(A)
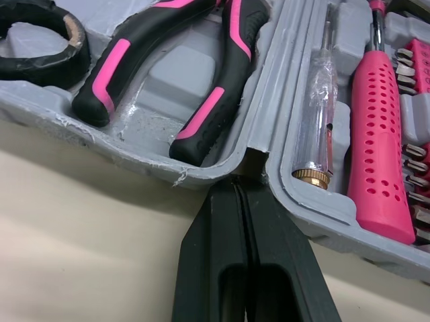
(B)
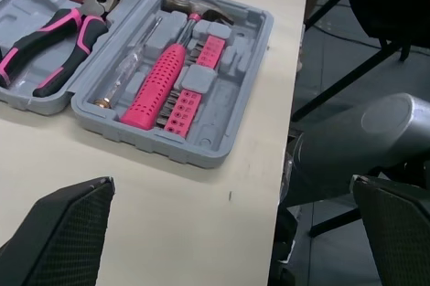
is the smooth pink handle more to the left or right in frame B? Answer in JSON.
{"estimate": "left"}
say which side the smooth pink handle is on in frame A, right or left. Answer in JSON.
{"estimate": "right"}
